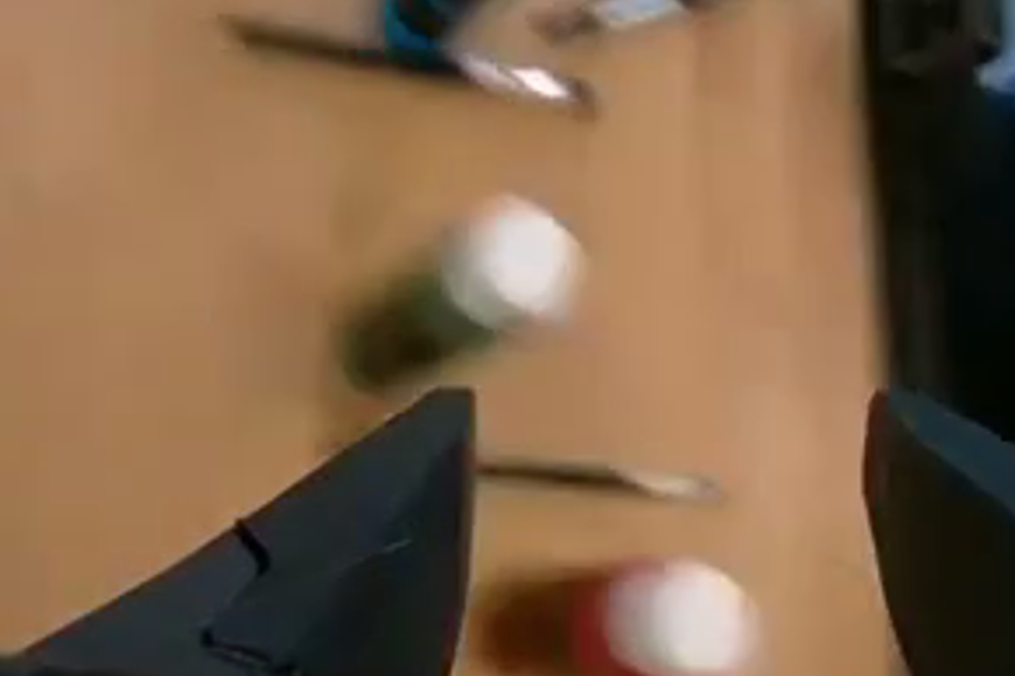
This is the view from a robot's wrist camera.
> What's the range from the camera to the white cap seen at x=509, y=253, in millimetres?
Around 277 mm
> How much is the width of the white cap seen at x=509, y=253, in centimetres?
Around 3.2 cm
